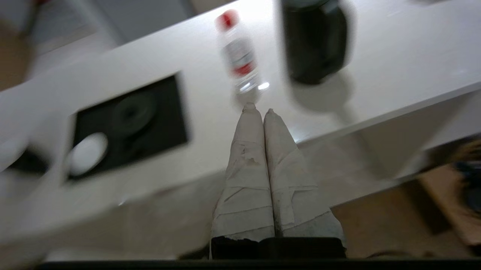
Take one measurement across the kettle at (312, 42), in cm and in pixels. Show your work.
Actual size ~ 11.5 cm
Edges: (285, 42), (346, 42)
Apparent size = 346 - 285 = 61 px
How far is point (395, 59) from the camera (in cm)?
57.6
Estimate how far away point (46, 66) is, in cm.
272.8
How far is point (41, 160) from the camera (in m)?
0.637
